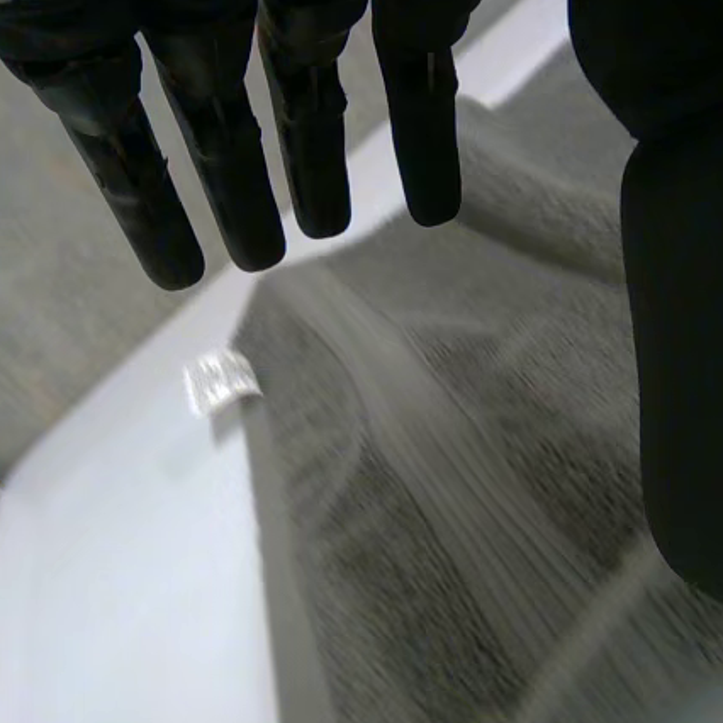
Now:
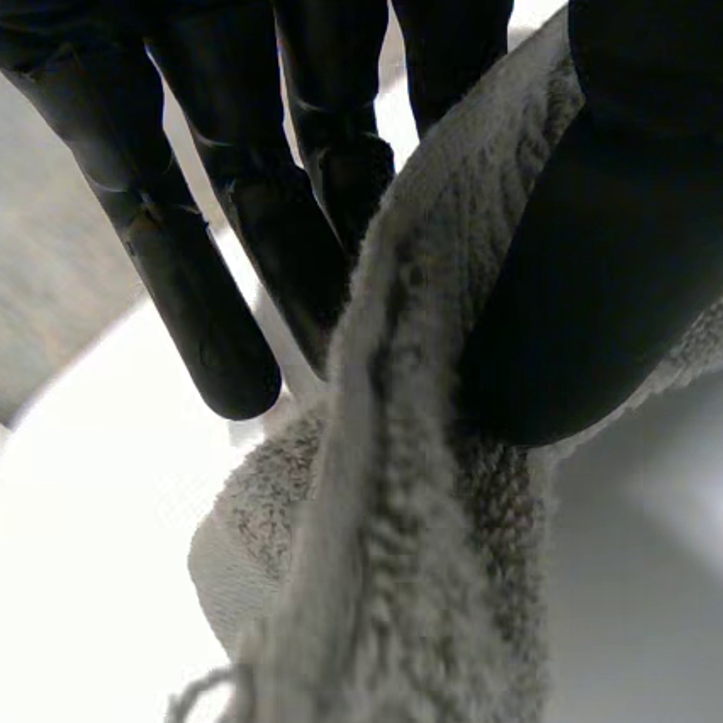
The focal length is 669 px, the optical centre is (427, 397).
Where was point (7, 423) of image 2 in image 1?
[0, 482]
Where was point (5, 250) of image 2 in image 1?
out of view
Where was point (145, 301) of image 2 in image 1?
[132, 356]
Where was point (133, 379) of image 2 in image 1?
[121, 437]
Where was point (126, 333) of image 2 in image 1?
[114, 389]
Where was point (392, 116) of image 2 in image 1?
[366, 171]
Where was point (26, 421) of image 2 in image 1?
[17, 479]
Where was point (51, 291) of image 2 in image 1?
[40, 350]
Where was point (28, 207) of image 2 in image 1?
[15, 271]
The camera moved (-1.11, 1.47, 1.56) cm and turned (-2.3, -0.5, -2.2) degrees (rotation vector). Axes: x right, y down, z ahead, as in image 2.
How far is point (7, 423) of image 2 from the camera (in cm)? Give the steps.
In image 1: (0, 482)
Lens distortion: small
Without the rotation = (0, 482) rotated by (2.3, 0.5, 2.2) degrees = (7, 438)
Disparity in y = 438 - 423 = 15 px
Pixels from centre = 438 - 397 = 41 px
Depth = (focal length * move down - pixels from centre * move ahead) / disparity = (669 * 1.47 - 41 * 1.56) / 15 = (983.43 - 63.96) / 15 = 919.47 / 15 = 61.3 cm
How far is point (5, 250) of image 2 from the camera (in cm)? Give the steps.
In image 1: out of view, so can't triangulate
Estimated depth ≈ 58.0 cm
